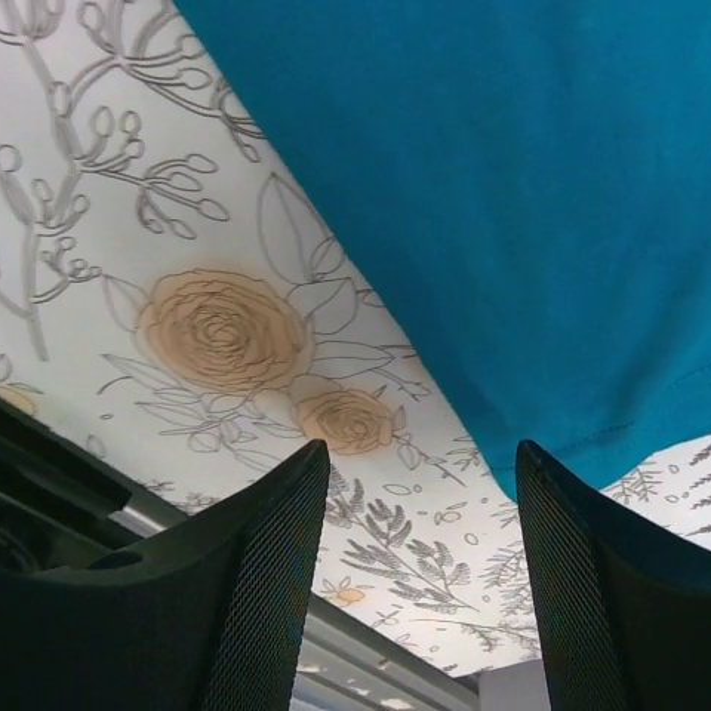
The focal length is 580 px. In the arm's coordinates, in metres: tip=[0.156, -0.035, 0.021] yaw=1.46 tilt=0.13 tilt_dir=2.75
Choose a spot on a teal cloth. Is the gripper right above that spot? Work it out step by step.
Teal cloth: pixel (618, 211)
Spot straight below the gripper: (416, 407)
Offset right in the image ≈ 0.040 m
Offset up in the image ≈ 0.059 m
Image right, in the arm's axes = (cos(yaw), sin(yaw)) = (cos(1.46), sin(1.46)) = (0.111, 0.994)
Image up, in the arm's axes = (-sin(yaw), cos(yaw)) = (-0.994, 0.111)
Move = offset right · image right + offset up · image up = 0.040 · (0.111, 0.994) + 0.059 · (-0.994, 0.111) = (-0.054, 0.046) m
New position = tip + move = (0.156, -0.035) + (-0.054, 0.046) = (0.102, 0.011) m
Length of the move = √((-0.054)² + 0.046²) = 0.071 m
Lined up (within 0.02 m)? 0.071 ≥ 0.02, so no
